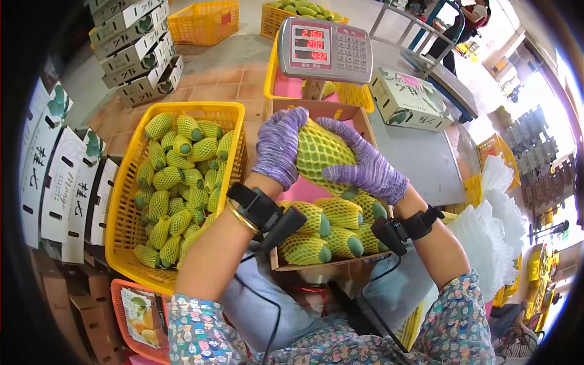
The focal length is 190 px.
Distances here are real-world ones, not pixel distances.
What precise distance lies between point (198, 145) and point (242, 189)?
451 mm

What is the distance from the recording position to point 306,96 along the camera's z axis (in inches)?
20.27

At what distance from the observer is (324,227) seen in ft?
1.207

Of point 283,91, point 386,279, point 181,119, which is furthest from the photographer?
point 283,91

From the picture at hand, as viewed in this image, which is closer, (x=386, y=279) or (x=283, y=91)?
(x=386, y=279)

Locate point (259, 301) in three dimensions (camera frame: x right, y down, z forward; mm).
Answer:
(-81, 209, 276)

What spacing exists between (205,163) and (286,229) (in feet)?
1.837

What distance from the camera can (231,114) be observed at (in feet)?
1.969

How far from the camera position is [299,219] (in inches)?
9.21

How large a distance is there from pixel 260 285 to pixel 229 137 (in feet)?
1.523

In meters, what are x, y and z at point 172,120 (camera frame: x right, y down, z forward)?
(-0.488, -0.234, 0.530)

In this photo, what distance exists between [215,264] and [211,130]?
53.8 centimetres

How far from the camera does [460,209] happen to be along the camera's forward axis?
2.682 feet

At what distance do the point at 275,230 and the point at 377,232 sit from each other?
0.483ft

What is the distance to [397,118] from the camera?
71.1 cm

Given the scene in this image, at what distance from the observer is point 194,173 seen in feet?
1.889

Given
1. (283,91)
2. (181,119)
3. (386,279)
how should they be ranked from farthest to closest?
1. (283,91)
2. (181,119)
3. (386,279)

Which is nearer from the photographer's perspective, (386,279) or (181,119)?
(386,279)

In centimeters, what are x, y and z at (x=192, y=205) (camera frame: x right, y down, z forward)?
(-42.1, 8.2, 60.4)

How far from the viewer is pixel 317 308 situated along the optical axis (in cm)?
47.0

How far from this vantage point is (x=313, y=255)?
34.9cm

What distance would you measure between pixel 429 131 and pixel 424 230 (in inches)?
36.27
